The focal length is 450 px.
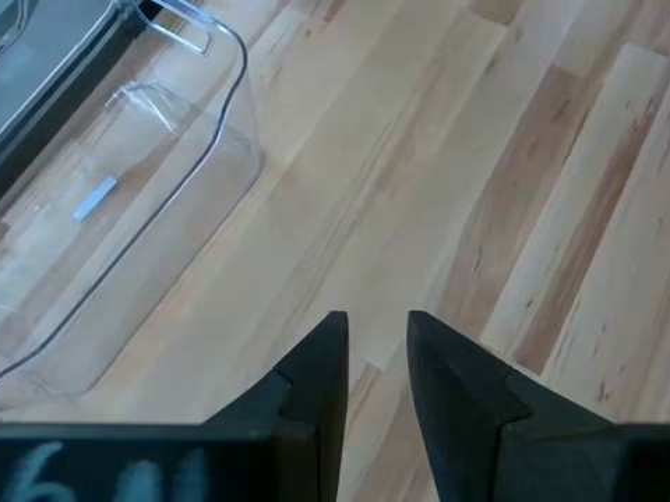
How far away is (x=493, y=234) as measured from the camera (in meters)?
0.319

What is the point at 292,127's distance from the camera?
35.7 centimetres

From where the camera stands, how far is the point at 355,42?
14.95 inches

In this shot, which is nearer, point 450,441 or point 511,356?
point 450,441

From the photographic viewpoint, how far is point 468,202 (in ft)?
1.076

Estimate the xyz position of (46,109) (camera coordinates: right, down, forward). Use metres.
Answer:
(-0.231, -0.113, 0.363)

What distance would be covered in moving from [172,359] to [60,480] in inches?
11.30

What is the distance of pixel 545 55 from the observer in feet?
1.197

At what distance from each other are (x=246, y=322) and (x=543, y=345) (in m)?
0.198

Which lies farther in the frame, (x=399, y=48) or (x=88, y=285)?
(x=399, y=48)

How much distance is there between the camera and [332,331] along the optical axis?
9.3 centimetres

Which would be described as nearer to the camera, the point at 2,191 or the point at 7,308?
the point at 7,308

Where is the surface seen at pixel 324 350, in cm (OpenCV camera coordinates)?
(-0.2, 1.8, 8.3)

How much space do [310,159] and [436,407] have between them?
0.930 feet

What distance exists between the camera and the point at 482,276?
31.0 cm

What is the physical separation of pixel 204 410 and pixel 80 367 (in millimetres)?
93

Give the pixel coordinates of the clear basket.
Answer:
(101, 222)

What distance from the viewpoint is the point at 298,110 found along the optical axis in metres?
0.361
